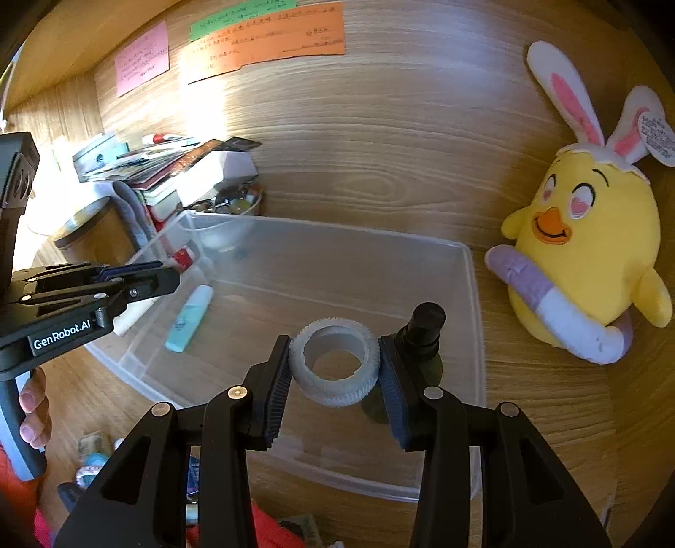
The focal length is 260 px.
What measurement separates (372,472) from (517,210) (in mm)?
291

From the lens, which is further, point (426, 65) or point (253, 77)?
point (253, 77)

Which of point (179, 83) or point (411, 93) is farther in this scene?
point (179, 83)

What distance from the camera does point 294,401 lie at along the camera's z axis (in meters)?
0.167

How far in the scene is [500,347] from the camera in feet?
0.613

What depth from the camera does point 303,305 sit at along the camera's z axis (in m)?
0.232

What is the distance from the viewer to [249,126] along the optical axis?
0.855 feet

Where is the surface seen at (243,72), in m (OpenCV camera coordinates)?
(-0.102, -0.236, 0.213)

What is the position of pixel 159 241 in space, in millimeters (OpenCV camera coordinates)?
(-156, -35, 195)

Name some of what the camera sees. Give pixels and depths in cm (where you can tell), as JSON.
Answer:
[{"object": "ribbed white ring", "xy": [334, 367]}, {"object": "dark spray bottle", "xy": [422, 337], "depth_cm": 10.1}, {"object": "clear bin", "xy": [473, 295]}]

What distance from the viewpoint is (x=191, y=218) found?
22.7 cm

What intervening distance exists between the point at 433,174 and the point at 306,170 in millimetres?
144

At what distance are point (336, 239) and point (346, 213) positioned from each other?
124 millimetres

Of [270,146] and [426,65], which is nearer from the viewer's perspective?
[426,65]

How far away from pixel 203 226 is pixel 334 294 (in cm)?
14.5

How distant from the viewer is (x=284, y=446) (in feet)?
0.470

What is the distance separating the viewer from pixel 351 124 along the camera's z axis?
0.772 feet

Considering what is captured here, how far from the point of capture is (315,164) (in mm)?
277
